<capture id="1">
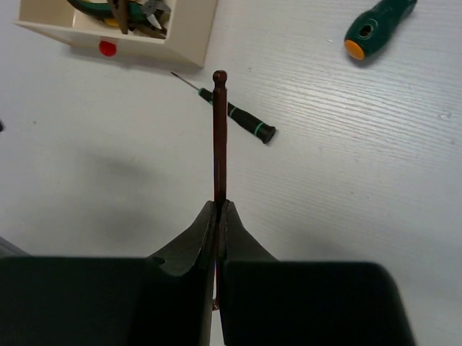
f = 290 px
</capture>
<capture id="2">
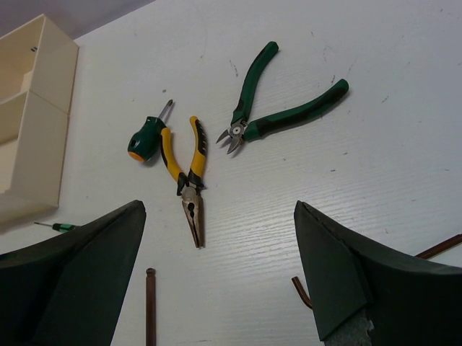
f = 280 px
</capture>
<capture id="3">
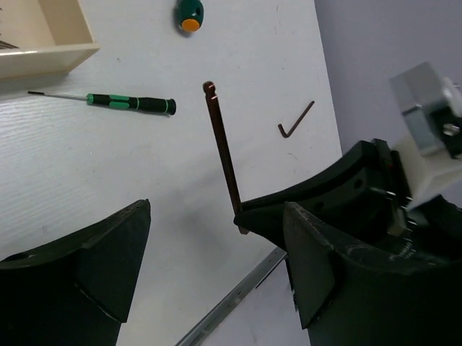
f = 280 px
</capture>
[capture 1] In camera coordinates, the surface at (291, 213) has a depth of 11.6 inches.
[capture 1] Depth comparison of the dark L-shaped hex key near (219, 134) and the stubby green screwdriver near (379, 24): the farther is the stubby green screwdriver.
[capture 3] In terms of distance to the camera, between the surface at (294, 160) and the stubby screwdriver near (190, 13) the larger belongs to the surface at (294, 160).
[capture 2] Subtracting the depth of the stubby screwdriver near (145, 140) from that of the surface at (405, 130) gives -3.3 inches.
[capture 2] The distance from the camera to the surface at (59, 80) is 18.7 inches.
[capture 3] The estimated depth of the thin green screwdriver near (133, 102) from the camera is 12.0 inches.
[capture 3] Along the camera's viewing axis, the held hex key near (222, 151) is 8.2 inches out.
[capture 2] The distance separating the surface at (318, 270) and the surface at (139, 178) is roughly 12.1 inches.
